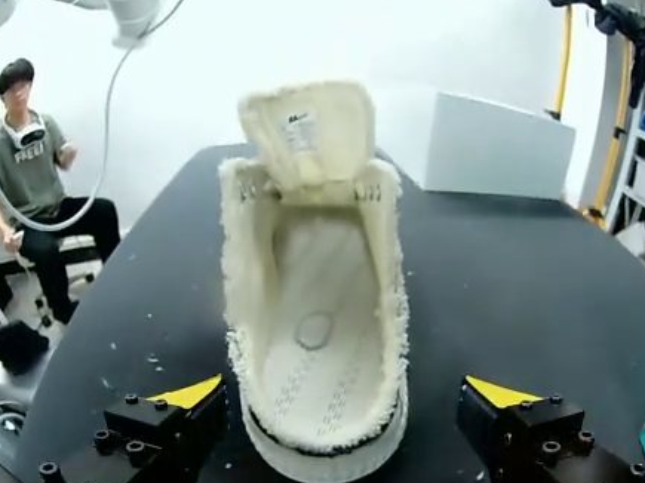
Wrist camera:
closer one? the cream shoe at (318, 314) / the surface at (537, 119)
Tell me briefly. Looks like the cream shoe at (318, 314).
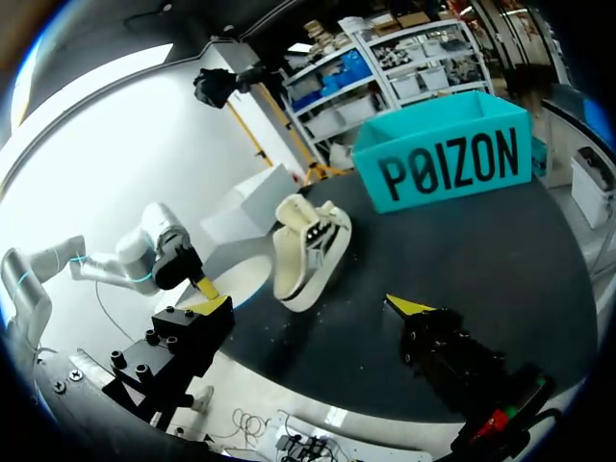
closer one? the insole at (242, 275) / the surface at (354, 78)
Tell me briefly. Looks like the insole at (242, 275).
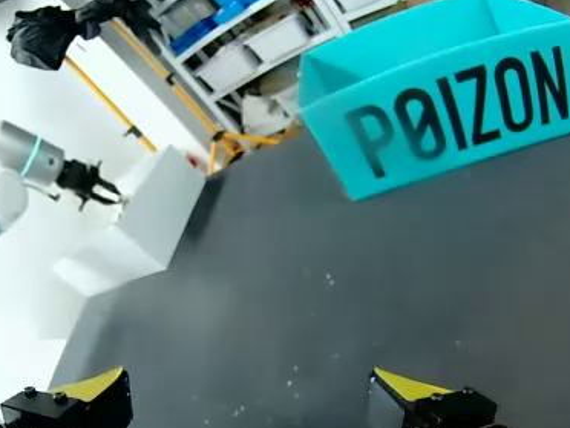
closer one? the worktop at (373, 283) / the surface at (343, 246)
Tell me briefly. Looks like the worktop at (373, 283).
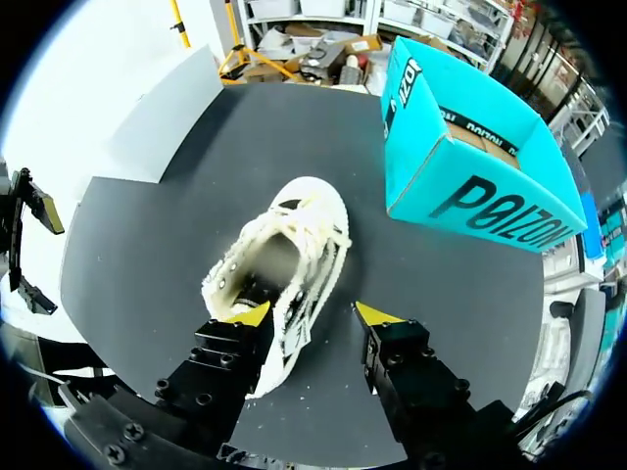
closer one? the surface at (317, 56) / the shoebox at (470, 166)
Tell me briefly. Looks like the shoebox at (470, 166).
